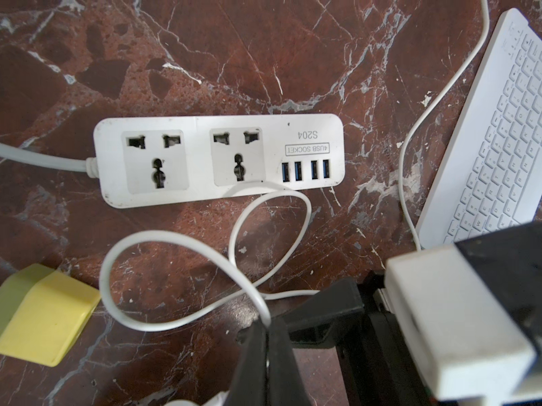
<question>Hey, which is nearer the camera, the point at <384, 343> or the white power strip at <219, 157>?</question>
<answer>point at <384, 343></answer>
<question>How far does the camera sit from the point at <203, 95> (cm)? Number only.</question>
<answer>16.7</answer>
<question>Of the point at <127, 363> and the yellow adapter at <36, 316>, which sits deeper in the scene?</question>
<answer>point at <127, 363></answer>
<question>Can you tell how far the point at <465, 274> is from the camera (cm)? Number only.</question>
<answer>6.4</answer>
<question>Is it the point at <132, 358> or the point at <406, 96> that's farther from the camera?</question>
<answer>point at <406, 96></answer>
